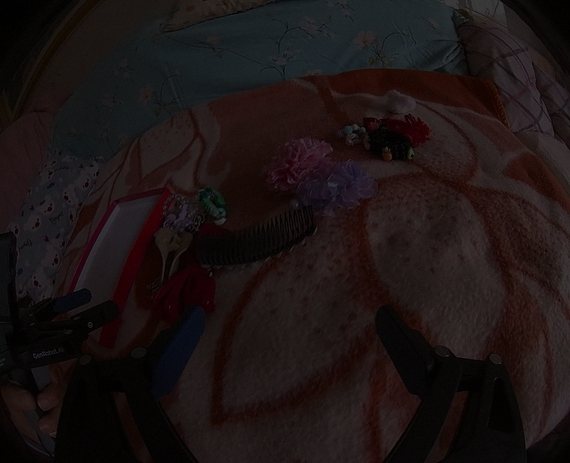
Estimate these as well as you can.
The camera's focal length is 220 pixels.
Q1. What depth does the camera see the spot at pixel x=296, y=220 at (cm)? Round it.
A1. Roughly 21 cm from the viewpoint.

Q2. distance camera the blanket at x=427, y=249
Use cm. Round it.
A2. Around 17 cm.

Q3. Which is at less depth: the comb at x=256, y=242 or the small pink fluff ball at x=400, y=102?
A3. Pretty sure it's the comb.

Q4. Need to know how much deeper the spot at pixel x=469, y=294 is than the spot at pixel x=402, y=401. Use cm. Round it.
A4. The spot at pixel x=469, y=294 is farther by 2 cm.

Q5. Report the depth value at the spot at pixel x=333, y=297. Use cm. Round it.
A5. The camera is 17 cm from the spot at pixel x=333, y=297.

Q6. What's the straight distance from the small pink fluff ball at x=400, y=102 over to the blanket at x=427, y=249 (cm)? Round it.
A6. Straight line: 28 cm.

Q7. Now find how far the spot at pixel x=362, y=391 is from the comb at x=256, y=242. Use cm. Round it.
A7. Just about 17 cm.

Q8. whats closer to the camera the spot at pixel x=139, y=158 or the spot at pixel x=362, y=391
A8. The spot at pixel x=362, y=391, it seems.

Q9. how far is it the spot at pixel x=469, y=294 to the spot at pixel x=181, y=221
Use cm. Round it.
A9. Best guess: 36 cm.

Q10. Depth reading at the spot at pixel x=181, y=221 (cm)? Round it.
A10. About 30 cm from the camera.

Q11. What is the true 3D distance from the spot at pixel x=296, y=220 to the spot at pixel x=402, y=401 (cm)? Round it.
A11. My estimate is 18 cm.

